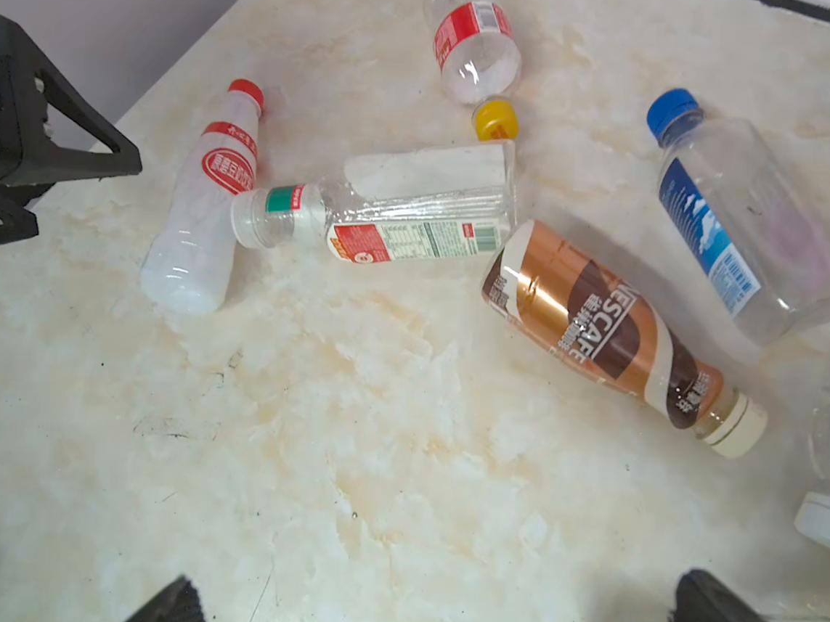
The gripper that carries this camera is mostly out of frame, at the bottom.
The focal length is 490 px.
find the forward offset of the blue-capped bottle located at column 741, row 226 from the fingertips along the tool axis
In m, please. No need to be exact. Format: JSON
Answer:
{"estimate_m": 0.21}
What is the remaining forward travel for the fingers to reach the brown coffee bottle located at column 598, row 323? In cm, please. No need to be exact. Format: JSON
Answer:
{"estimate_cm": 17}
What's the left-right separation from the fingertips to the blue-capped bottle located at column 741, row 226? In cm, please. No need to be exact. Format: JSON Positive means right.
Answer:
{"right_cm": 17}
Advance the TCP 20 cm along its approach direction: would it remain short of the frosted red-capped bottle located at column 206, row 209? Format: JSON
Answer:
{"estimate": true}
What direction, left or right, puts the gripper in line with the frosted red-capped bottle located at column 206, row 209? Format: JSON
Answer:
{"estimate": "left"}
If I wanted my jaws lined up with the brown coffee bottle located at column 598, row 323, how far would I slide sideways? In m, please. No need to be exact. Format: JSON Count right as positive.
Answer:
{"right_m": 0.08}
